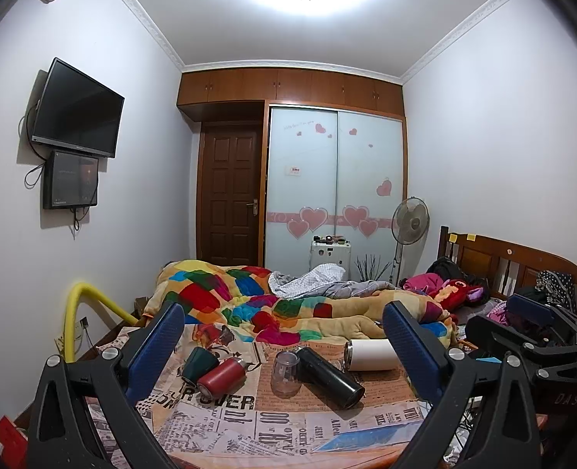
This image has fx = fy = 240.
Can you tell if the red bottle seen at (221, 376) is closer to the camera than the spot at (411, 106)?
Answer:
yes
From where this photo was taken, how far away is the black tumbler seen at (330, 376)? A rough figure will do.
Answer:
44 cm
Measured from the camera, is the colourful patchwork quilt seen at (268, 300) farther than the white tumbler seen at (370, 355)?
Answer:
yes
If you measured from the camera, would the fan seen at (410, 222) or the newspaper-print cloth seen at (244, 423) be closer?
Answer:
the newspaper-print cloth
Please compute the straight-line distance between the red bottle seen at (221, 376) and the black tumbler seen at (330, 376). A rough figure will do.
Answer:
24 cm
